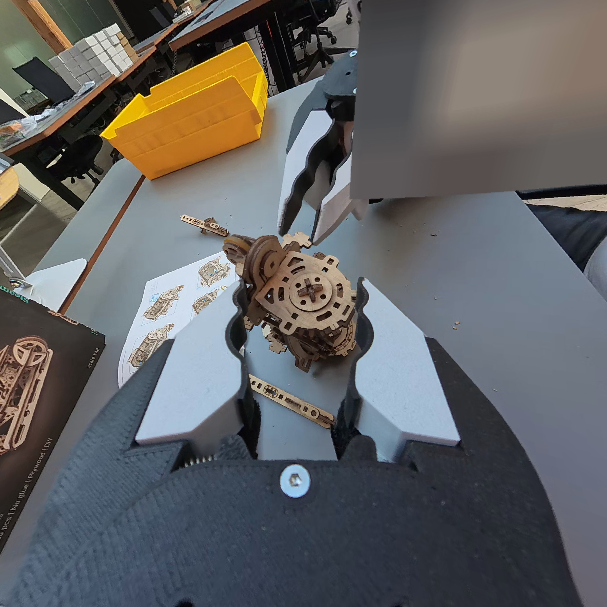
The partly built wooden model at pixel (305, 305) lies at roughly fourteen centimetres from the camera.
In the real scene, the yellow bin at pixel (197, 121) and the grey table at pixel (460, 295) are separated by fifty-two centimetres, point to point.
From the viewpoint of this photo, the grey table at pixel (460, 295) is twenty centimetres away.
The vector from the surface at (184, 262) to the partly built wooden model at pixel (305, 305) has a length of twenty-seven centimetres.
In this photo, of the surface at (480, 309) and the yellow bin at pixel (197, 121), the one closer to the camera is the surface at (480, 309).
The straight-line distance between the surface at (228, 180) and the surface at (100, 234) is twenty-seven centimetres.
